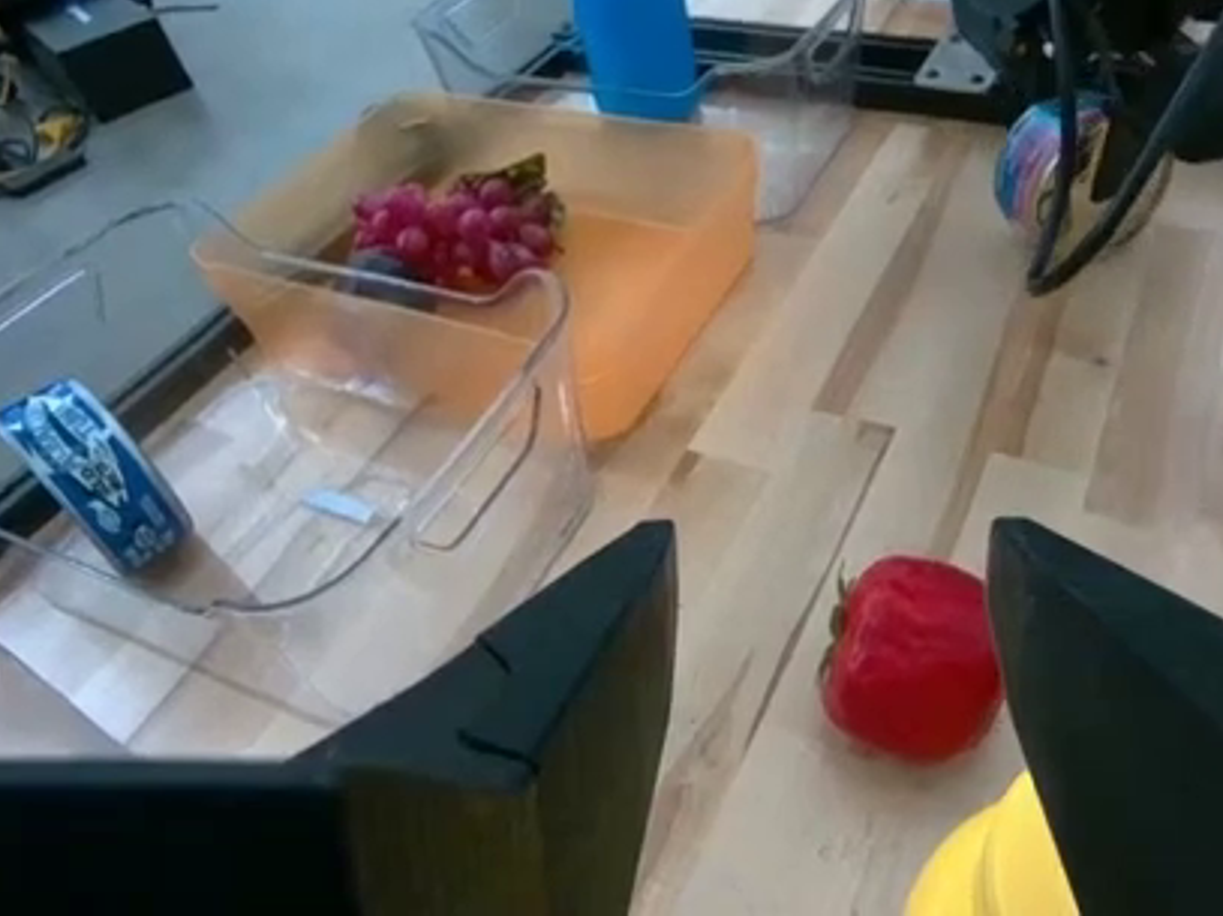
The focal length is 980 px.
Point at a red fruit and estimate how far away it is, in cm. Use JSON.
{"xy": [911, 677], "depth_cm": 30.6}
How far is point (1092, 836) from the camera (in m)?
0.082
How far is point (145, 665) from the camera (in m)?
0.398
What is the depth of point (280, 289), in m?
0.479
